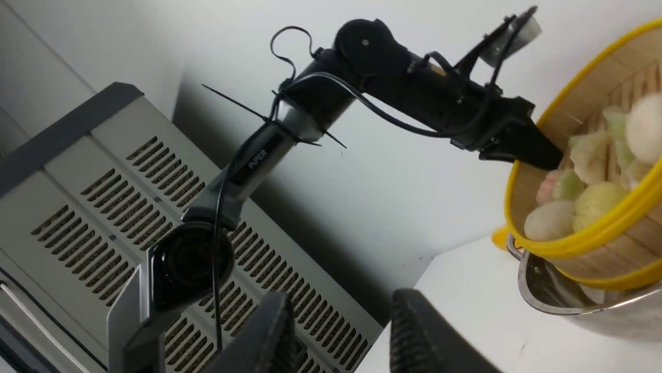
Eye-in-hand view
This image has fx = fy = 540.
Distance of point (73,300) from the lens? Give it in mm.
860 mm.
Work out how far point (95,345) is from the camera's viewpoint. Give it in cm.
84.0 cm.
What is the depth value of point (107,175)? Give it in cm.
95.3 cm.
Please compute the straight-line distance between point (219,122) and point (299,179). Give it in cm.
22.4 cm.
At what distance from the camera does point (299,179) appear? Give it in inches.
44.9 in.
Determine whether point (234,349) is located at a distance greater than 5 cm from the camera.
Yes.
